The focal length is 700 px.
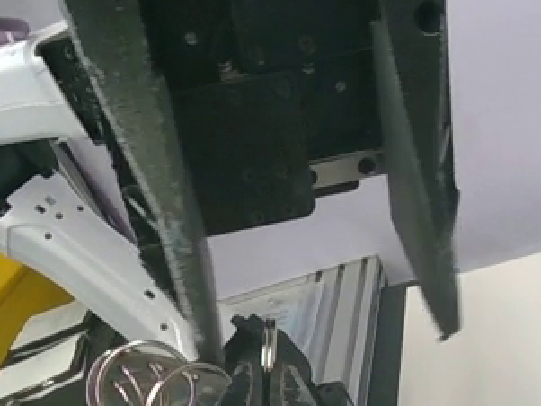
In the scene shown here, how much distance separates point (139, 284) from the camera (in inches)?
19.75

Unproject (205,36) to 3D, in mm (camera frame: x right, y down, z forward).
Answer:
(-18, -47, 207)

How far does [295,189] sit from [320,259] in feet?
2.010

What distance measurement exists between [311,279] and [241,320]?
0.331m

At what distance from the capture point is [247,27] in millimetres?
206

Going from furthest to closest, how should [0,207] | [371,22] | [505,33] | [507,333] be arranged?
[505,33] > [507,333] > [0,207] > [371,22]

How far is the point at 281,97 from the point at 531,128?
0.548 metres

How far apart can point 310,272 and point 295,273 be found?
18 mm

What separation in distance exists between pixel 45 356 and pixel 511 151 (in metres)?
0.620

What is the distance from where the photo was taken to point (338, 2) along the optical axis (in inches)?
8.17

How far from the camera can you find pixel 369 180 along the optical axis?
0.771 m

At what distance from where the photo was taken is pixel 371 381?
638 millimetres

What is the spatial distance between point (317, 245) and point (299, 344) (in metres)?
0.137

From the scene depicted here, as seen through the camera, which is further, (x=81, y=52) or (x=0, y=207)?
(x=0, y=207)

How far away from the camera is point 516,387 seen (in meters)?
0.549

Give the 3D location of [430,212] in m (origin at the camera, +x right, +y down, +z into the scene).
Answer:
(0.039, 0.003, 0.171)

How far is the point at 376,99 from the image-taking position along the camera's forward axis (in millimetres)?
222

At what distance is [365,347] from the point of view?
68.0 centimetres

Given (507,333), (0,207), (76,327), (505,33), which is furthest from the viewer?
(76,327)

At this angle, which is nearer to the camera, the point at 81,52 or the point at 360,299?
the point at 81,52

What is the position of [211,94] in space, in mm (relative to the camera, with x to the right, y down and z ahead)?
(-17, -31, 213)

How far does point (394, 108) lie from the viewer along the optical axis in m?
0.192

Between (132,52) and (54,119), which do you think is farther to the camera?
(54,119)
